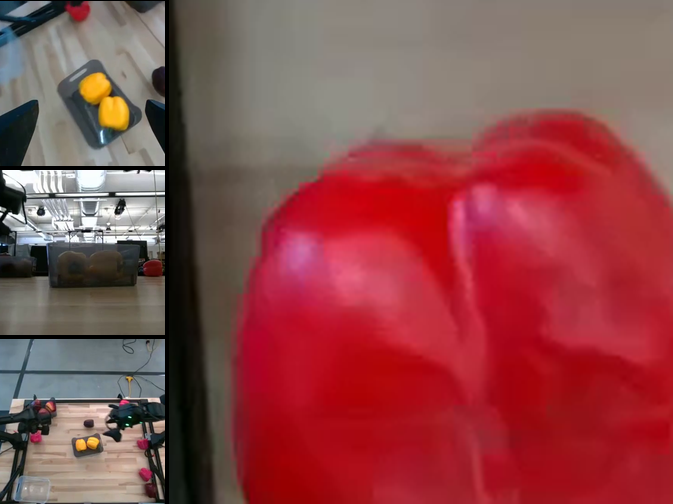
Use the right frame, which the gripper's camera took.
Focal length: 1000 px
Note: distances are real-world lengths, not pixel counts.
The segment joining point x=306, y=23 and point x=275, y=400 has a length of 8.8 cm.
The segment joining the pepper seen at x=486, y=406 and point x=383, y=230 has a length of 2.7 cm.
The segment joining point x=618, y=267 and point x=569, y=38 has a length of 6.8 cm.
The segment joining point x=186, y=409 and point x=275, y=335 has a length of 8.3 cm.
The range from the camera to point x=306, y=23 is 19.4 cm.
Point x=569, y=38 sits 18.5 cm from the camera.
